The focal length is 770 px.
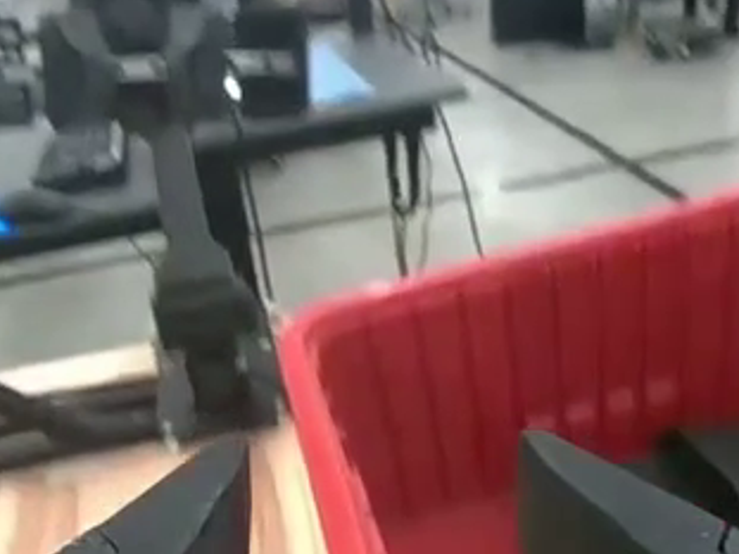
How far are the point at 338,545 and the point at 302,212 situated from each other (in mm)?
2819

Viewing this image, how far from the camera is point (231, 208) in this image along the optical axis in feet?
3.828

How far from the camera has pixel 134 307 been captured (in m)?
2.736

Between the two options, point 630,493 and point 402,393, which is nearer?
point 630,493

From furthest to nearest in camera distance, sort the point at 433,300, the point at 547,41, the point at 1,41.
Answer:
the point at 547,41
the point at 433,300
the point at 1,41

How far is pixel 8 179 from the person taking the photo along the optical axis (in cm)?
119.7

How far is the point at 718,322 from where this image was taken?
1.874 ft

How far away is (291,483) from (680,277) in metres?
0.355

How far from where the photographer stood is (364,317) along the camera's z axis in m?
0.510

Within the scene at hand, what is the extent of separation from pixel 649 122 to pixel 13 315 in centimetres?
286.7

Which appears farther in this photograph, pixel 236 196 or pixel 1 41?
pixel 236 196

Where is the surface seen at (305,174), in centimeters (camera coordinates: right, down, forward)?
(-29.4, -45.7, 350.2)

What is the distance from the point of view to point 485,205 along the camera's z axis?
3043 millimetres

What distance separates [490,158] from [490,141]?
0.215 metres

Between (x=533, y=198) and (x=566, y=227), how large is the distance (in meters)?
0.290

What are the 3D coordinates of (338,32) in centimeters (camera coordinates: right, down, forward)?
(-6.5, -49.2, 158.6)

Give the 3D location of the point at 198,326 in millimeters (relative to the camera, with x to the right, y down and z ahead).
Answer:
(-153, 45, 680)

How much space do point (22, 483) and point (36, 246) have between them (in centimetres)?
49.9

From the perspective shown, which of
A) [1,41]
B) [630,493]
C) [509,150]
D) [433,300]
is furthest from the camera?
[509,150]

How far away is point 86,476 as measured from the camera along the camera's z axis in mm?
692

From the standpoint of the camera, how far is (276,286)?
2592 mm

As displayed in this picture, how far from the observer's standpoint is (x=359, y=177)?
3403 millimetres

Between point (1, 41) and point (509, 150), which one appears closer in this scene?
point (1, 41)
